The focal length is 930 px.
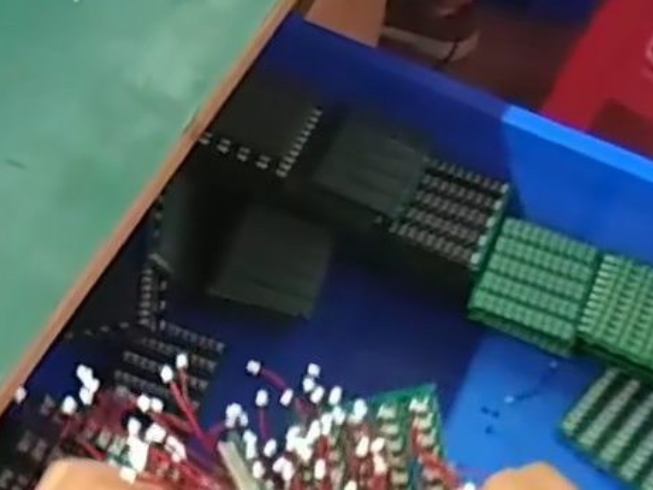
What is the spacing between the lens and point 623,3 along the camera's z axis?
47.01 inches

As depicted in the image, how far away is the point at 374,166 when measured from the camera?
0.76 m

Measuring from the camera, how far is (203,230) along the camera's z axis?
0.76 meters

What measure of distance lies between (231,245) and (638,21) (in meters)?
0.68

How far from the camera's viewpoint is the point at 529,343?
0.77m

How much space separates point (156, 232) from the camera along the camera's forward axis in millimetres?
755

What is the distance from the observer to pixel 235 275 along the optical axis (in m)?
0.76

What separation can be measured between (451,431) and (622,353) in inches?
5.68

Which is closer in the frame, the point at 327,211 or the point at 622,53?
the point at 327,211

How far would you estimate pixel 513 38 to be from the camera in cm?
142.6

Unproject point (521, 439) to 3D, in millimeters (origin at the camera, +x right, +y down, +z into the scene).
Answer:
(153, 154, 760)

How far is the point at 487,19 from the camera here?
1.42m

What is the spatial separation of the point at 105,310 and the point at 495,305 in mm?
311

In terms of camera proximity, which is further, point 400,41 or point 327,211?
point 400,41

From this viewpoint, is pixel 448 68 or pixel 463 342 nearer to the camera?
pixel 463 342

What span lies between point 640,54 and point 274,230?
647mm

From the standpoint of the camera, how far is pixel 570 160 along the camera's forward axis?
760mm

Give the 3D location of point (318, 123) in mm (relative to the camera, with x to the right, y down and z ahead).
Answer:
(-7, -100, 770)

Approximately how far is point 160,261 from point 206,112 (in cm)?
34.1

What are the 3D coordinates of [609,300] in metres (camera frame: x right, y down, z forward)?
(0.218, 0.043, 0.751)

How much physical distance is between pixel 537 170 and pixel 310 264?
0.652ft

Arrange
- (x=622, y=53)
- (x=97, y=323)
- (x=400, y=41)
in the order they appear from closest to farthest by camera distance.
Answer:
(x=97, y=323), (x=622, y=53), (x=400, y=41)

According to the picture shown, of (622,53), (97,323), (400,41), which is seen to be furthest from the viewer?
(400,41)
